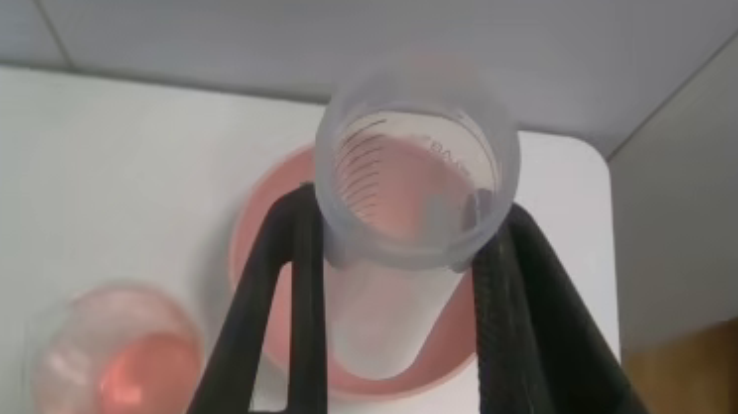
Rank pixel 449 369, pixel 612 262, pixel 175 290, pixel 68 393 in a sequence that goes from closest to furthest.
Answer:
pixel 449 369 < pixel 68 393 < pixel 175 290 < pixel 612 262

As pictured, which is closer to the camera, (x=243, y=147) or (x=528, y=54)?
(x=528, y=54)

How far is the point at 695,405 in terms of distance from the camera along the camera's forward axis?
1.122 metres

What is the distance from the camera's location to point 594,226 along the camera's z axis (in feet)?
1.473

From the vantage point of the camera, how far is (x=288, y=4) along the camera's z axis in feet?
1.213

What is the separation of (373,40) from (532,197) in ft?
0.510

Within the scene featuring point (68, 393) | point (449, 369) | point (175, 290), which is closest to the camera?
point (449, 369)

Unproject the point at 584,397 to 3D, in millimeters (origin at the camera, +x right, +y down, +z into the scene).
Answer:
(28, 25, 83)

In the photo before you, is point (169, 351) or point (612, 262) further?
point (612, 262)

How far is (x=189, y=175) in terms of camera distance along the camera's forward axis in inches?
16.84

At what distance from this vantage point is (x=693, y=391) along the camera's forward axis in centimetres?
113.1

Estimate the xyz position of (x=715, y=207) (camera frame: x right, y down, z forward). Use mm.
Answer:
(302, 1, 573)

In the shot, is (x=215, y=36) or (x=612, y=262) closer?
(x=215, y=36)

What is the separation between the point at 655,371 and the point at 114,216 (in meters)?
1.029

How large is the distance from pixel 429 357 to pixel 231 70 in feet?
0.753

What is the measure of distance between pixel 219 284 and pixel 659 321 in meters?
0.760

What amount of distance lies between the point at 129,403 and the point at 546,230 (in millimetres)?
289

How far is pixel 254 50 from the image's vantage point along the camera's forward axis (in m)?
0.412

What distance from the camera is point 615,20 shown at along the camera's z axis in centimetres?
36.2

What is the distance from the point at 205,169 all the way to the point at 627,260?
0.487 m

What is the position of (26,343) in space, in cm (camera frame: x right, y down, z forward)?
(-20.5, 8.2, 37.3)

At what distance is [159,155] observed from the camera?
431 mm

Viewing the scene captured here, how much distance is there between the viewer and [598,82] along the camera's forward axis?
414 mm
